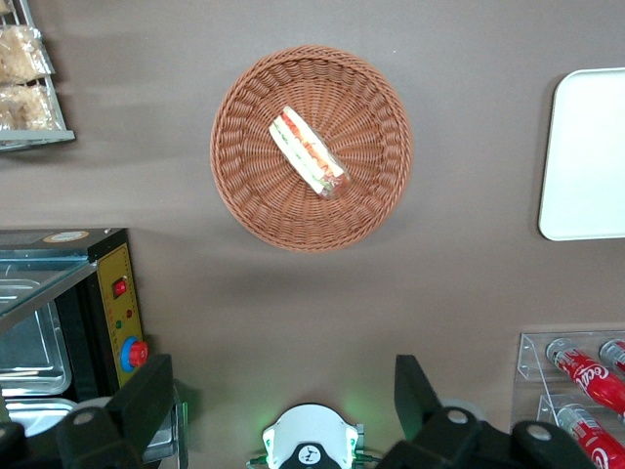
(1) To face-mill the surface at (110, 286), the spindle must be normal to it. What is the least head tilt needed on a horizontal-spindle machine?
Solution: 0°
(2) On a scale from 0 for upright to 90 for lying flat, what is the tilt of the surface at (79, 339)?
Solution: 87°
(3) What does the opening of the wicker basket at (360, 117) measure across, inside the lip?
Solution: 27 cm
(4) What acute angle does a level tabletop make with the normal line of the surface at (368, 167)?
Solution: 83°
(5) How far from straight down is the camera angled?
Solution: 16°
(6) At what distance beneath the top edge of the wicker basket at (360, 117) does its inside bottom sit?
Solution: 4 cm
